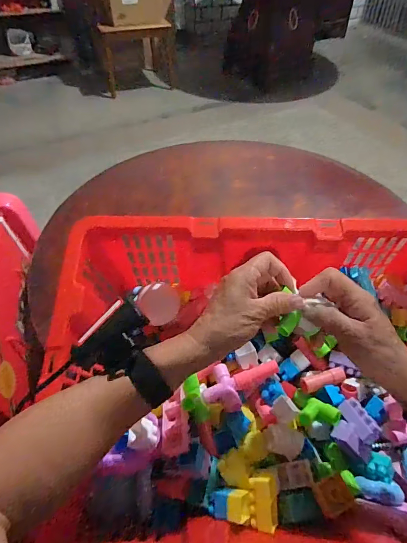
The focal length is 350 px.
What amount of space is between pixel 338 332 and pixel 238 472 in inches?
7.36

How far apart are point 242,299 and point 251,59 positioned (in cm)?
249.9

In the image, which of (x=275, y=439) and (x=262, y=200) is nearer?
(x=275, y=439)

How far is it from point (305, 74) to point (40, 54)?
1.727 meters

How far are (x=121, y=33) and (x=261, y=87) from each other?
3.187 feet

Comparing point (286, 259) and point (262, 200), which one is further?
point (262, 200)

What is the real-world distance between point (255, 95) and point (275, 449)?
8.261 ft

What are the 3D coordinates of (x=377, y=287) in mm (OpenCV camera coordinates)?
(245, 21, 480)

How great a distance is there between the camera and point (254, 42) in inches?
88.91

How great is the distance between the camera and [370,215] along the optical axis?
0.764m

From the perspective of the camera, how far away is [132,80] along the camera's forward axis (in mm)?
2248

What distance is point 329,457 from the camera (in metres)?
0.415

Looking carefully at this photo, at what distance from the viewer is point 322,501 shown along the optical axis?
0.366m

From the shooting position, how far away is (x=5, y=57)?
83.93 inches

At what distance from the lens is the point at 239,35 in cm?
224.3

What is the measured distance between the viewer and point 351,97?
2190 mm

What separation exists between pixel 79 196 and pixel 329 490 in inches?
27.18

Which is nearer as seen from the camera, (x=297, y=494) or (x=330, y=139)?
(x=297, y=494)

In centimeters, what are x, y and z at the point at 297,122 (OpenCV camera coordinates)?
(59.4, -93.8, 211.0)

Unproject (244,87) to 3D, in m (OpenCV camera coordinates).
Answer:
(0.300, -1.320, 2.417)

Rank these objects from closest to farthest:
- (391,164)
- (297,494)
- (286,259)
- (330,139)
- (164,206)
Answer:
(297,494), (286,259), (164,206), (391,164), (330,139)

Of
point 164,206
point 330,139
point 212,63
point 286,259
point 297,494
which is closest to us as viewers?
point 297,494

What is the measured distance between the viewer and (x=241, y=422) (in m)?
0.409
